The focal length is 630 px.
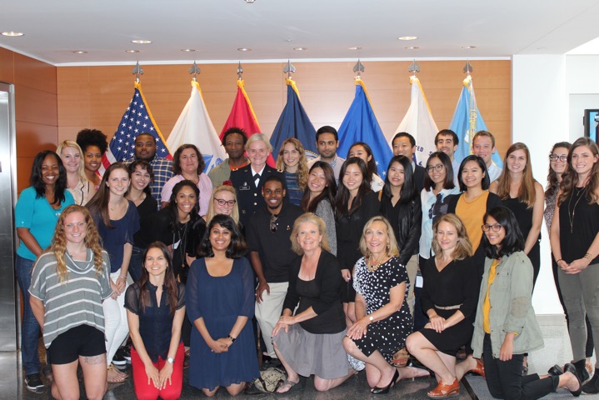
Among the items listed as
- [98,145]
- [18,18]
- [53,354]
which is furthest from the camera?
[98,145]

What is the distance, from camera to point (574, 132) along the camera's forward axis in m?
7.11

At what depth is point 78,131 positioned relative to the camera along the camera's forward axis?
6.64 metres

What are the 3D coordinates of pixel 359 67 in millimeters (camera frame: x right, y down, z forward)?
(616, -1357, 6438)

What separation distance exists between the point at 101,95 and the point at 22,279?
2.65 metres

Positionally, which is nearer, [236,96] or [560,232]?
[560,232]

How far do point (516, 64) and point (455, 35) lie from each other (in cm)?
129

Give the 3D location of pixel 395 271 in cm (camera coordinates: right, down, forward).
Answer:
(65, 48, 422)

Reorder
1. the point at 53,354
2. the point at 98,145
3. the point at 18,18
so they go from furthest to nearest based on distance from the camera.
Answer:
the point at 98,145 → the point at 18,18 → the point at 53,354

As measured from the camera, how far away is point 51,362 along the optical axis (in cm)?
393

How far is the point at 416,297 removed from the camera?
492 cm

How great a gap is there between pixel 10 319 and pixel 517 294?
172 inches

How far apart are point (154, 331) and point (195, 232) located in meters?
0.85

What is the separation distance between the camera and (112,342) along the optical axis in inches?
177

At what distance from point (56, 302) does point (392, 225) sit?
7.90 feet

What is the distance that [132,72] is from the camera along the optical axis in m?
6.57

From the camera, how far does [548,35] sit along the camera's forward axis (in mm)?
5445

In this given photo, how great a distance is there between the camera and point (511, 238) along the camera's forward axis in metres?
4.01

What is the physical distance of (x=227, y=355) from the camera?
424cm

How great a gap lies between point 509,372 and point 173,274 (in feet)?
7.47

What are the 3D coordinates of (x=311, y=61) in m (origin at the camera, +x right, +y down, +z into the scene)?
(0.12, -1.46, 6.57)

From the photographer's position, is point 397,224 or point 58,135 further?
point 58,135

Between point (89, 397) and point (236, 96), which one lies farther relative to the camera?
point (236, 96)
